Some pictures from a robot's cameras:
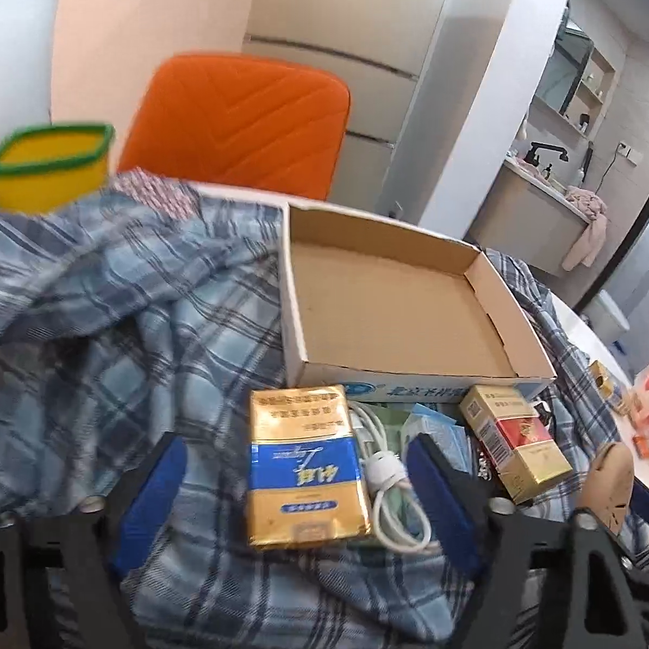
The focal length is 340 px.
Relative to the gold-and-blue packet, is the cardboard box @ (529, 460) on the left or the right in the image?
right
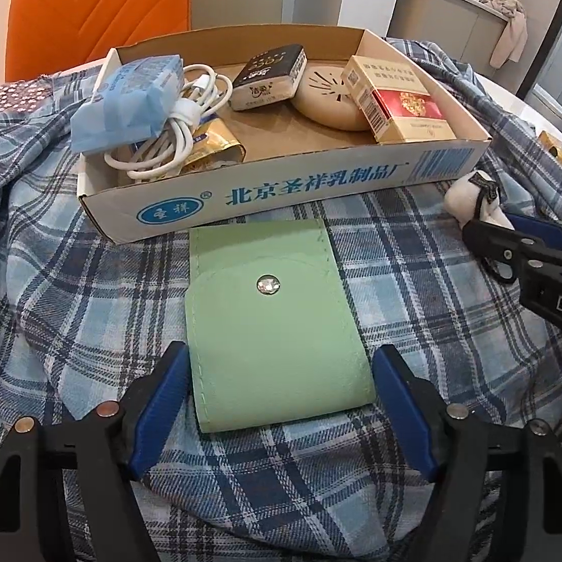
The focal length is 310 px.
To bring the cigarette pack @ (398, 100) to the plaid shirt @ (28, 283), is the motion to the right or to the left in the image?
left
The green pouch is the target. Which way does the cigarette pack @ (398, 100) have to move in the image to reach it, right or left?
left
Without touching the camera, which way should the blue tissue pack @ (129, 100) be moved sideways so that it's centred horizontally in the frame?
right
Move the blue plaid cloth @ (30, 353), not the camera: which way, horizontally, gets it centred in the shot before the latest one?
right
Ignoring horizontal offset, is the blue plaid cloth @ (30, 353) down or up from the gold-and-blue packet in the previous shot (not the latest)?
up
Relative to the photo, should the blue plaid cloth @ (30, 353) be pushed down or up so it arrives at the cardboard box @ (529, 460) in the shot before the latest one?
down
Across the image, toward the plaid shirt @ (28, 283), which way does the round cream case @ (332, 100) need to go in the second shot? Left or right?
left
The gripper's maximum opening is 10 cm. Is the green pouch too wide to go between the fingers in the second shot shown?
no
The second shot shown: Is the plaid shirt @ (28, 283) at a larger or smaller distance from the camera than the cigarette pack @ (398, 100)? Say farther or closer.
closer
